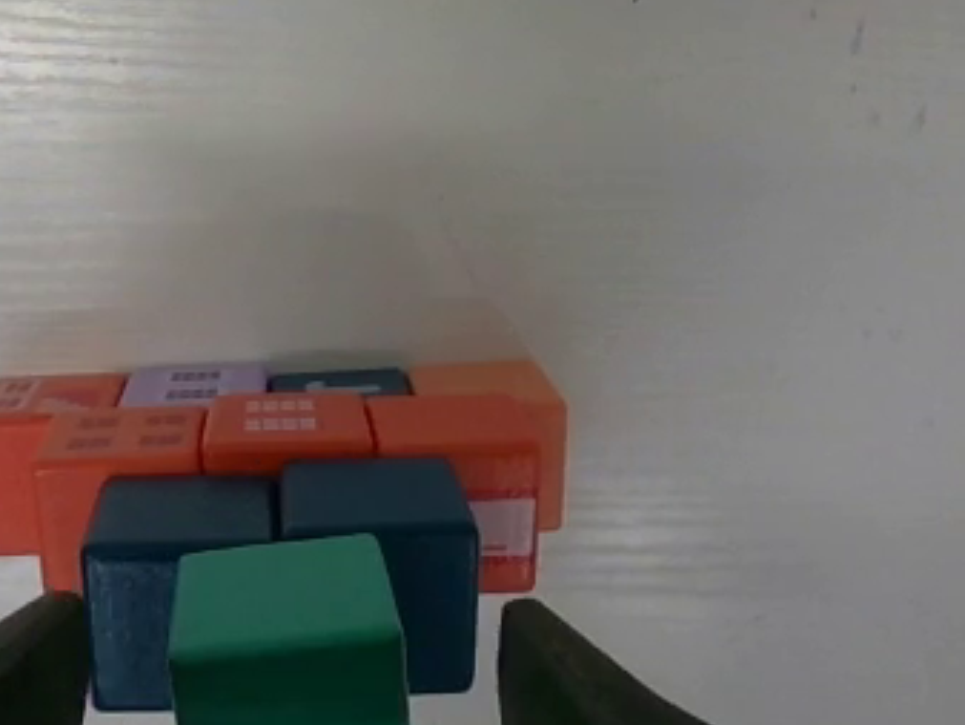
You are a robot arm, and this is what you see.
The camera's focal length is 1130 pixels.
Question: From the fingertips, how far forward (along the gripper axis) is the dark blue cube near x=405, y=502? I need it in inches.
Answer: 1.2

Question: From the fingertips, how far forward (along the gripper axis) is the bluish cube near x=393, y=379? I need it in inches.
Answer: 3.5

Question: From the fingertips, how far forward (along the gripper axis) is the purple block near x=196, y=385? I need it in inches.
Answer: 3.3

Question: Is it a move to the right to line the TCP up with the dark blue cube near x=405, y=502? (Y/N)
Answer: Y.

